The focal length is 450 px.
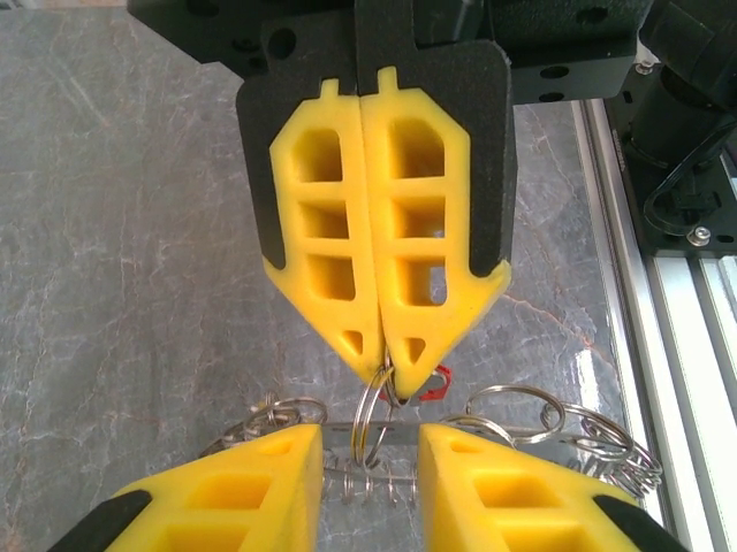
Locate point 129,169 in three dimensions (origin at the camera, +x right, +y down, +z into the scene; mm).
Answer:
(-213, -98, 411)

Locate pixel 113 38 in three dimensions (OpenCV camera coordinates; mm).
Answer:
(-289, -277, 520)

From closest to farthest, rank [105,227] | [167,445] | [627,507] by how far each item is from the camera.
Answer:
1. [627,507]
2. [167,445]
3. [105,227]

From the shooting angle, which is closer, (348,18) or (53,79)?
(348,18)

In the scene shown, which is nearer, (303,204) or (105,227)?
(303,204)

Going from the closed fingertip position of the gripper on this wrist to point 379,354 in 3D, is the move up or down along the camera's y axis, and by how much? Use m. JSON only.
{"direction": "up", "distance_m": 0.018}

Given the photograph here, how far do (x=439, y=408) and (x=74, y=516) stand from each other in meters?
0.230

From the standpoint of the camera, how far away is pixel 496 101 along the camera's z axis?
7.4 centimetres

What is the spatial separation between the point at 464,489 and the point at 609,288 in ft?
0.957

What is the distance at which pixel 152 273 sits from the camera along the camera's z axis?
35.1 centimetres

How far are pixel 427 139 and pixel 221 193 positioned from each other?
0.332 metres

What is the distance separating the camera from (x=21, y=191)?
411mm

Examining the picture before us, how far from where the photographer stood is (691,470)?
25.3 cm

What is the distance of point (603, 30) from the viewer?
0.098 metres

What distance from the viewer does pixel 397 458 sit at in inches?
10.60

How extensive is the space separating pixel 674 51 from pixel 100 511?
34.8cm

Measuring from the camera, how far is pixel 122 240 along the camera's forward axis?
14.60 inches

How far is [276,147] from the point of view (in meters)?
0.091

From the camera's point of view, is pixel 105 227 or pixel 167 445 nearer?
pixel 167 445

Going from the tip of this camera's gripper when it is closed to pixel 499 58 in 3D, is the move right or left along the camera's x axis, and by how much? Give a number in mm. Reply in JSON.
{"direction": "right", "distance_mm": 21}

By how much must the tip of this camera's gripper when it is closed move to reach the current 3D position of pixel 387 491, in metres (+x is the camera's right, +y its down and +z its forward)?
(0.013, 0.090, 0.168)

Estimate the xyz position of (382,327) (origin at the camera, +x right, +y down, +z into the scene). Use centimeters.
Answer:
(0.4, 1.1, 9.7)

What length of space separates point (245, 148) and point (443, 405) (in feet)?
0.748

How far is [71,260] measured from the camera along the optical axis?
36.5 centimetres

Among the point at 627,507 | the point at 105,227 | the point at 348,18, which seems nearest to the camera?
the point at 627,507

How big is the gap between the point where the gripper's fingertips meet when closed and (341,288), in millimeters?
35
